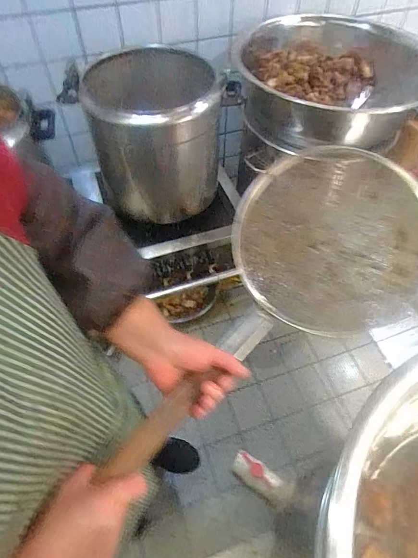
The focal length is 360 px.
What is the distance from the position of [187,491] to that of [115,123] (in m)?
1.221

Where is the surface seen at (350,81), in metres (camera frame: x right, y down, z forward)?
(0.607, -0.849, 1.537)

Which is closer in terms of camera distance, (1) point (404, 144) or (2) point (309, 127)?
(2) point (309, 127)

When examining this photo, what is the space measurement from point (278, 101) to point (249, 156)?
1.026 feet

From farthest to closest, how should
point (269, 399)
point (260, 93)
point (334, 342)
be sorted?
1. point (334, 342)
2. point (269, 399)
3. point (260, 93)

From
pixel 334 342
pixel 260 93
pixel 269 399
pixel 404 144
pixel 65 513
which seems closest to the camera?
pixel 65 513

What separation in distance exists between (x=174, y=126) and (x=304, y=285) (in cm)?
75.5

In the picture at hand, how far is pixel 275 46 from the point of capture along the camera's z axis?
1.666m

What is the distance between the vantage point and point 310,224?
608mm

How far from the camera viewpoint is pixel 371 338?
157.4 centimetres

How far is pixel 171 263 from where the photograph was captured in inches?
52.95

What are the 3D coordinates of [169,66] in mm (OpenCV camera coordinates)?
(-136, -738, 1240)

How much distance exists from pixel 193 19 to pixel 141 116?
762mm

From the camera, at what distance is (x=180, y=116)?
3.519ft

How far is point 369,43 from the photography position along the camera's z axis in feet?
5.291

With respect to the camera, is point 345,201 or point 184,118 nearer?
point 345,201

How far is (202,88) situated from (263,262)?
91.7 cm

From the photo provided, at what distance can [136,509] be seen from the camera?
1.177 meters

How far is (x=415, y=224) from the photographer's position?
1.805 ft

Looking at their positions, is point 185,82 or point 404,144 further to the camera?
point 404,144

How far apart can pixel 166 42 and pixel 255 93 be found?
0.505 m

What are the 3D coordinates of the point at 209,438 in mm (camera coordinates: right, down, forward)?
(3, 590, 1322)

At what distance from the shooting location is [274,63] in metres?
1.400
